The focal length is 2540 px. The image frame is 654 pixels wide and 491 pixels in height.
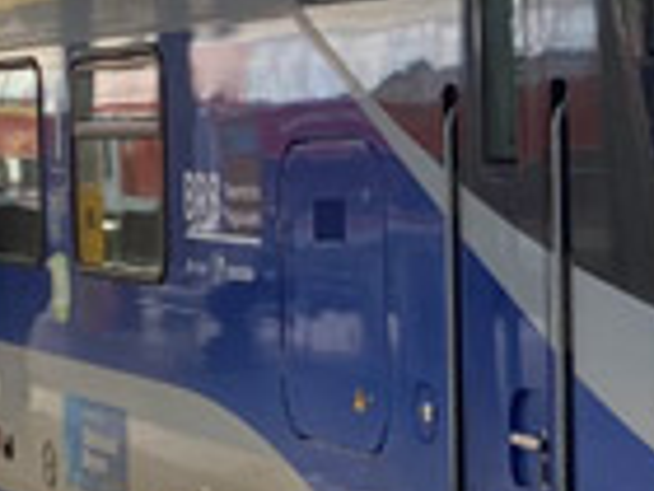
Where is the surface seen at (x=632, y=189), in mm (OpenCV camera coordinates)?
(613, -112, 5077)

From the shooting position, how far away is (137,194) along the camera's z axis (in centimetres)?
806

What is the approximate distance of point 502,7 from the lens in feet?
18.4

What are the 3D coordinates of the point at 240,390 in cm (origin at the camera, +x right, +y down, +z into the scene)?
(-23, 40, 721)

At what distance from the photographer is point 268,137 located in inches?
274

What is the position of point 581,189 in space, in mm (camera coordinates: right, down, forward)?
(527, -116, 5256)

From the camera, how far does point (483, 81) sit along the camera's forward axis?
5.68 metres

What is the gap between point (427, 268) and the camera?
5.97 meters

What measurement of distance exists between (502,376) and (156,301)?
8.05 feet

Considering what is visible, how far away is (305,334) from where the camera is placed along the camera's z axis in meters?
6.73

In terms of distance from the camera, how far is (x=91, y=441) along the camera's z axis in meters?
8.69

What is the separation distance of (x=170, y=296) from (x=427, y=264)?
6.38 feet

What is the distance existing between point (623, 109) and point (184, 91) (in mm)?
2655

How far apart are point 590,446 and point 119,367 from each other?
325 centimetres

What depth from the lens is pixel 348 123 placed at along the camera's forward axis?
639 cm

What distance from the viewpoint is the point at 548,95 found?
539cm
